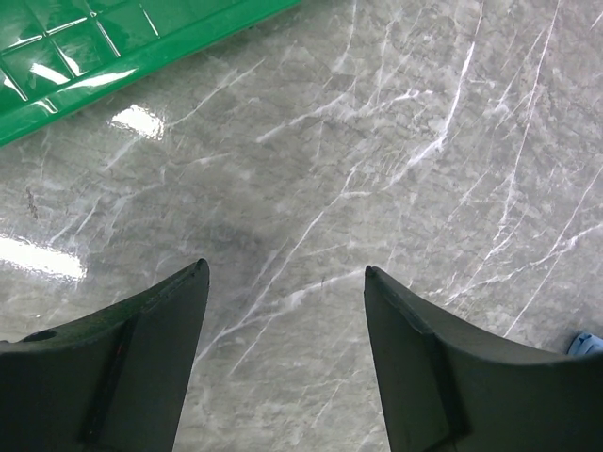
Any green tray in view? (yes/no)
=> yes
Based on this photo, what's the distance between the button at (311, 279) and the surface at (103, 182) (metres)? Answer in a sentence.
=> There isn't a button in this view.
